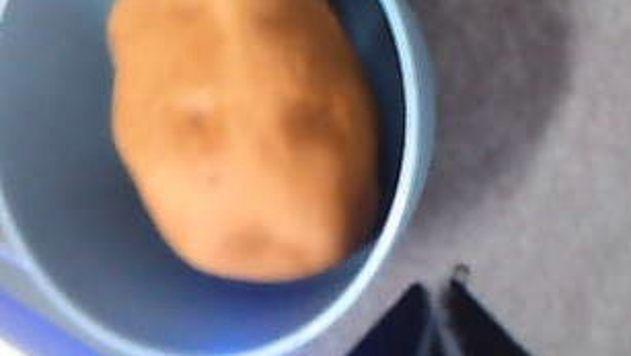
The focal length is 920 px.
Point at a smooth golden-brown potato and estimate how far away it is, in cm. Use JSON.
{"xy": [243, 101], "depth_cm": 21.9}
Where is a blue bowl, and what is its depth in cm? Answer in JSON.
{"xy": [68, 208], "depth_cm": 25.5}
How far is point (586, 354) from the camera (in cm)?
25.3
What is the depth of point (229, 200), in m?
0.221
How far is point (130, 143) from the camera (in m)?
0.227
